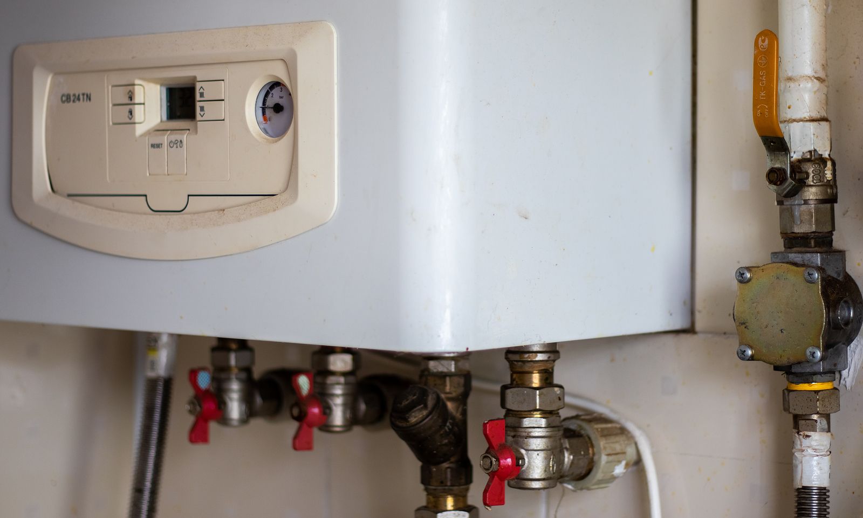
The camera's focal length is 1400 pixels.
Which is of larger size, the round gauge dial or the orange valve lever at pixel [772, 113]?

orange valve lever

